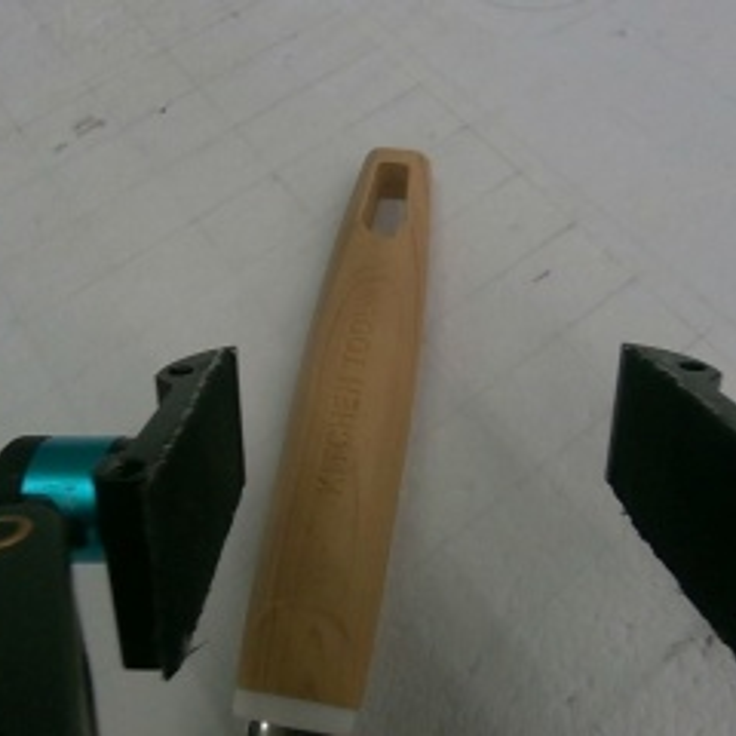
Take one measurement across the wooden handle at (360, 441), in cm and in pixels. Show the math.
Real span ≈ 2.2 cm
Edges: (287, 428), (404, 450)
Span in pixels = √((404 − 287)² + (450 − 428)²) = 119 px
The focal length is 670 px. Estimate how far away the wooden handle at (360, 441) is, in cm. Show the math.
Distance = focal length × real span / span in pixels = 670 × 2.2 / 119 = 12.4 cm
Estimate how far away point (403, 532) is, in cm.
13.0
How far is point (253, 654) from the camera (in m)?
0.11
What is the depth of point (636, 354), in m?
0.09
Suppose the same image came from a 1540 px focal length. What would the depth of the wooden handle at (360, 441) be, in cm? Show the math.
Distance = focal length × real span / span in pixels = 1540 × 2.2 / 119 = 28.5 cm
